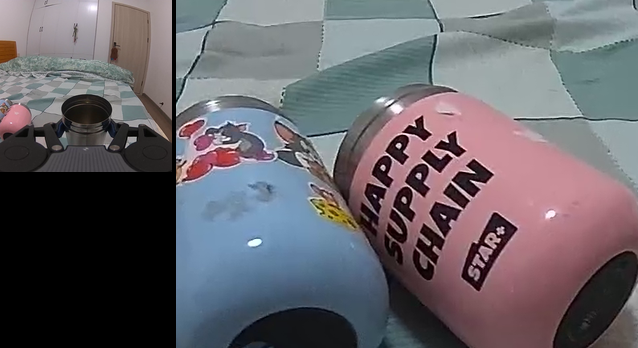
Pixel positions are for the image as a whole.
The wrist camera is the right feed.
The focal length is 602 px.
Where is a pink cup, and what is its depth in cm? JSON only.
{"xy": [490, 226], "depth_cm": 19.5}
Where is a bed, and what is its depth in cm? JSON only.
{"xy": [554, 41], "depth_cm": 48.6}
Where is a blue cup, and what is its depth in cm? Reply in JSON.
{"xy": [258, 242], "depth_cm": 17.2}
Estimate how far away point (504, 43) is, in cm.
46.3
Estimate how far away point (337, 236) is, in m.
0.185
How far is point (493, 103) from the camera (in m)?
0.402
